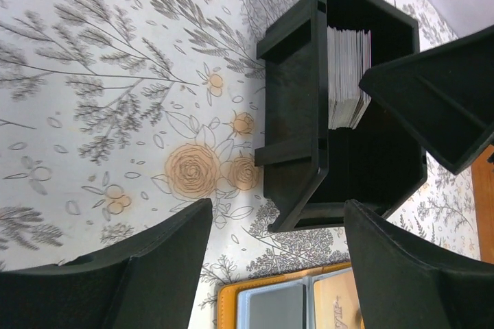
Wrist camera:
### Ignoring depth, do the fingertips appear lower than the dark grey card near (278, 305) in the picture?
No.

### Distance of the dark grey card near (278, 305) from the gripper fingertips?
~4.7 in.

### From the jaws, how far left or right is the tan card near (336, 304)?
Right: 2.0 in.

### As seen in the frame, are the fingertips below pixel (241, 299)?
No.

